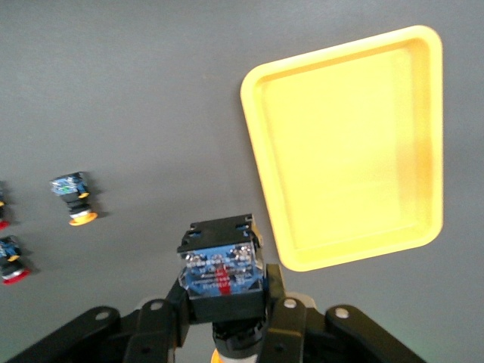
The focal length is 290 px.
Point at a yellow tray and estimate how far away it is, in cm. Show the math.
Location: (343, 117)
Edge pixels: (259, 174), (441, 130)
Span in pixels = √((441 - 259)² + (174 - 130)²) = 187 px
True span ≈ 26.7 cm
Depth = focal length × true span / span in pixels = 290 × 26.7 / 187 = 41.4 cm
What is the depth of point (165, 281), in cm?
53.3
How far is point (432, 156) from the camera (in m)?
0.428
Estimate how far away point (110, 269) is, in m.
0.522
